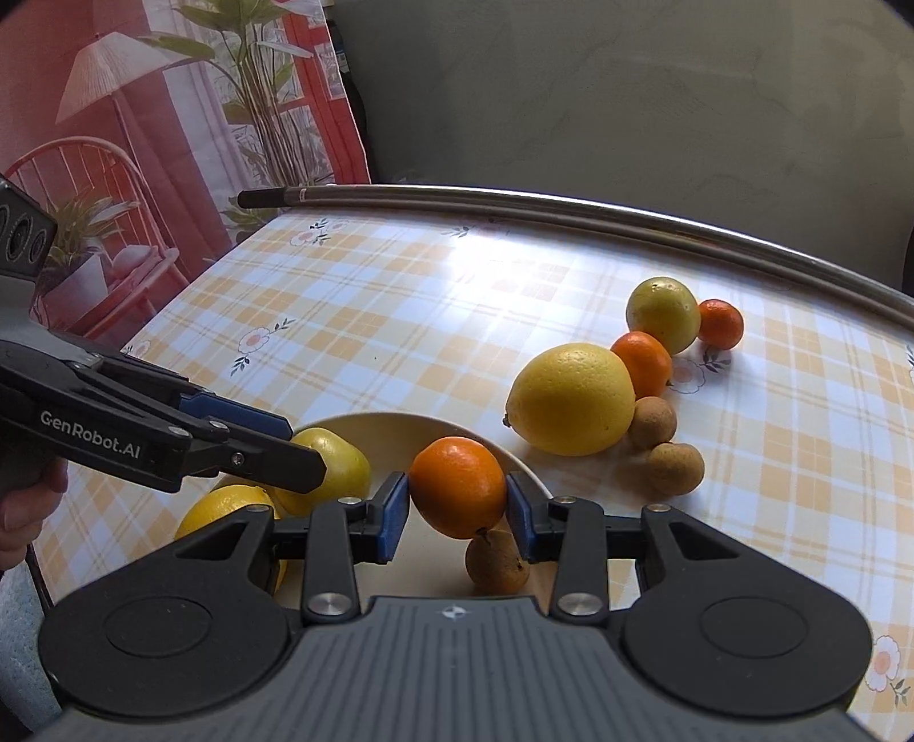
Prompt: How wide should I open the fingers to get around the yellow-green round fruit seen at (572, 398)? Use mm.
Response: 59 millimeters

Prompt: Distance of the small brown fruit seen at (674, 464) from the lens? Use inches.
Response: 6.9 inches

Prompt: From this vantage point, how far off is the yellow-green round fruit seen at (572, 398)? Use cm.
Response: 18.2 centimeters

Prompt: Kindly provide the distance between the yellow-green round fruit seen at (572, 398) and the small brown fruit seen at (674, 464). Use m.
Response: 0.059 meters

